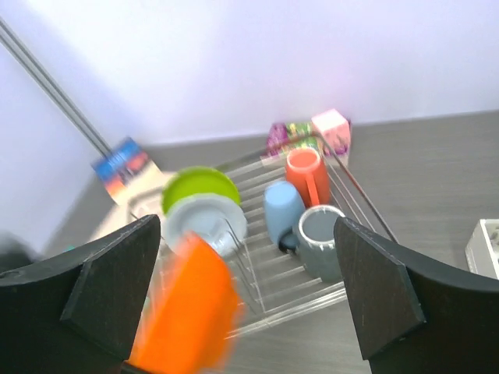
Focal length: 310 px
> in camera coordinates (x right, y down, z forward), what is the position of the orange mug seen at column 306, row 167? use meters.
[0.093, -0.033, 0.514]
> Find the light blue cup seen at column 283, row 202 in the camera frame (x right, y down, z forward) and report its coordinates in meters.
[0.051, 0.025, 0.474]
